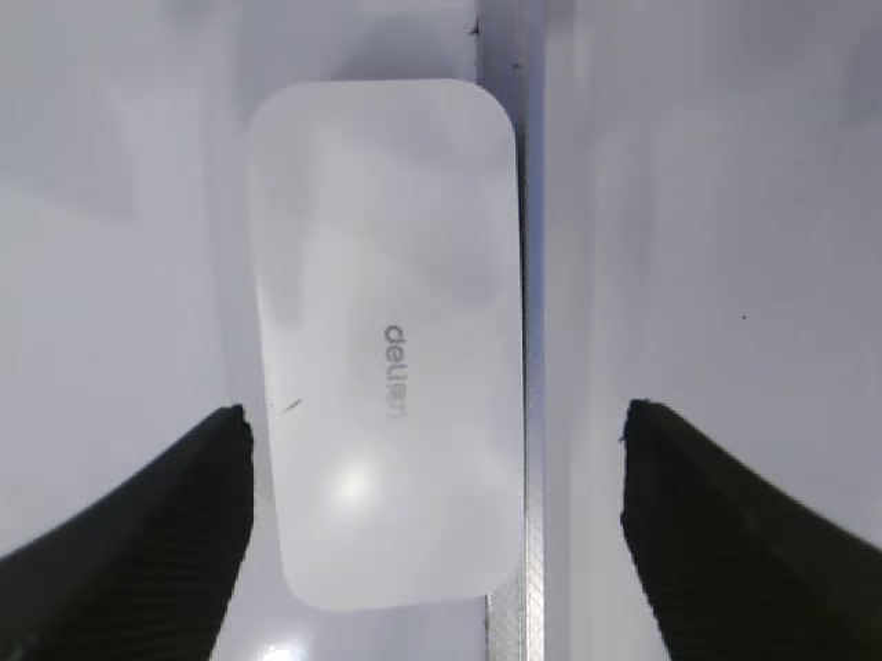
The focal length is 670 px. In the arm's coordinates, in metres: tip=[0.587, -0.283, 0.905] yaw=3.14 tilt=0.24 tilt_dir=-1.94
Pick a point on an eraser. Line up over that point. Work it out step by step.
Eraser: pixel (386, 344)
Where the gripper would land: (420, 382)
Offset right in the picture ≈ -0.007 m
Offset up in the picture ≈ 0.009 m
Picture right, in the arm's axes = (cos(yaw), sin(yaw)) = (cos(3.14), sin(3.14)) = (-1.000, 0.002)
Picture up, in the arm's axes = (-sin(yaw), cos(yaw)) = (-0.002, -1.000)
Move = offset right × picture right + offset up × picture up = -0.007 × (-1.000, 0.002) + 0.009 × (-0.002, -1.000) = (0.007, -0.009) m
Goal = tip + move = (0.587, -0.283) + (0.007, -0.009) = (0.594, -0.292) m
Length of the move = √(0.007² + (-0.009)²) = 0.011 m
Already lined up (within 0.02 m)? 0.011 < 0.02, so yes
